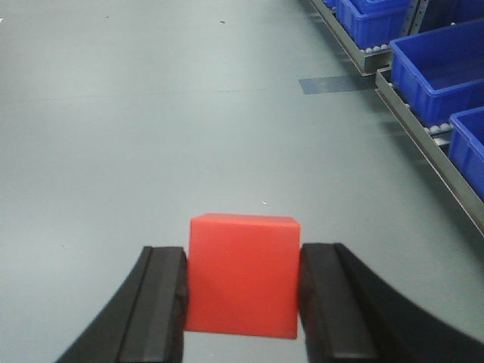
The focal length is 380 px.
Looking at the picture, is the large blue bin at (437, 72) down or up from the red block at (243, 256)? Just say which. Answer: Up
Find the red block at (243, 256) in the image. Is the large blue bin at (437, 72) to the right or left of it? Answer: Right
If the gripper picked up the large blue bin at (437, 72), would it bring it closer to the camera or farther from the camera to place it at the red block at (243, 256)? Answer: Closer
Is the red block at (243, 256) too big across to fit between gripper fingers set to 1.3 centimeters? Return a boolean. Answer: True
